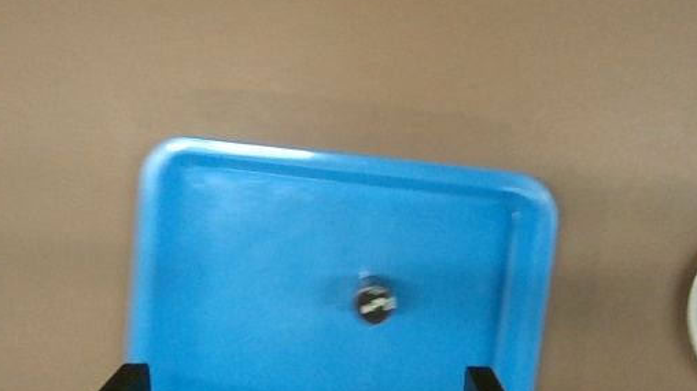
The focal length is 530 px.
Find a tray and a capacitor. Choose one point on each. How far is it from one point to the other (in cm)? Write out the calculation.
Tray: pixel (239, 255), depth ≈ 46.2 cm
Capacitor: pixel (373, 299), depth ≈ 40.8 cm
Offset in the image plane ≈ 11.7 cm
Depth offset = 46.2 - 40.8 = 5.4 cm
Total distance = √(offset in the image plane² + depth offset²) = √(11.7² + 5.4²) = 12.9 cm
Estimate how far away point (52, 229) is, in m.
0.47
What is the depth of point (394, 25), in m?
0.44
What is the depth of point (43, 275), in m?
0.48
